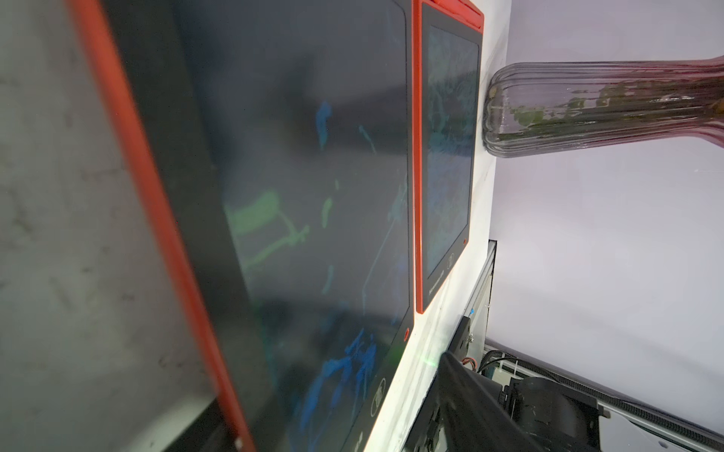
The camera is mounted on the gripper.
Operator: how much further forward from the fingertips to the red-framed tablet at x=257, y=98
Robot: 13 mm
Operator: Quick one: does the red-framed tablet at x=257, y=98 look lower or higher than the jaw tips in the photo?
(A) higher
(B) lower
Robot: A
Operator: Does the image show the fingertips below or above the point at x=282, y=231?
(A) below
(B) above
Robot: A
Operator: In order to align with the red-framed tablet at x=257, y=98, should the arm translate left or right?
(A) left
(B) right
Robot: A
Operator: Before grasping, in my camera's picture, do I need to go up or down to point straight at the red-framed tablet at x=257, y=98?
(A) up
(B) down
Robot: A
